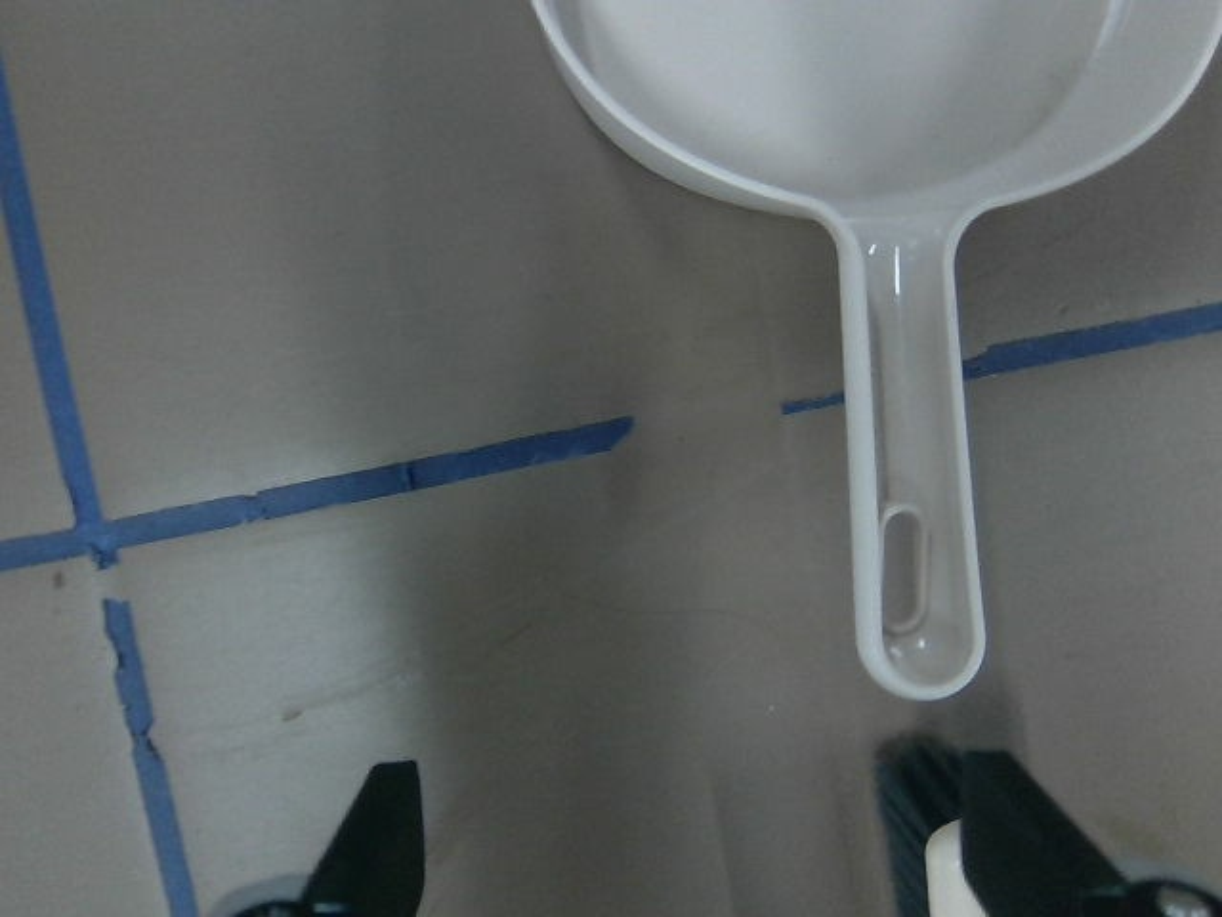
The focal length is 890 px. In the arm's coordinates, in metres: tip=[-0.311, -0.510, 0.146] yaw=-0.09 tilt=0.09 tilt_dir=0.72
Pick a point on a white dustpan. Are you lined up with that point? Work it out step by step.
White dustpan: at (917, 633)
Going straight down, the gripper lands at: (627, 605)
Offset right in the picture: about 0.070 m
Offset up in the picture: about 0.008 m, ignoring height (the point only appears below the landing spot because of the viewpoint)
Picture right, in the arm's axes = (cos(yaw), sin(yaw)) = (cos(-0.09), sin(-0.09)) = (0.996, -0.090)
Picture up, in the arm's axes = (-sin(yaw), cos(yaw)) = (0.090, 0.996)
Move = offset right * picture right + offset up * picture up = 0.070 * (0.996, -0.090) + 0.008 * (0.090, 0.996) = (0.070, 0.002) m
Target = tip + move = (-0.311, -0.510) + (0.070, 0.002) = (-0.241, -0.508) m
Distance to move = sqrt(0.070^2 + 0.002^2) = 0.070 m
Lined up (within 0.02 m)? 0.070 >= 0.02, so no
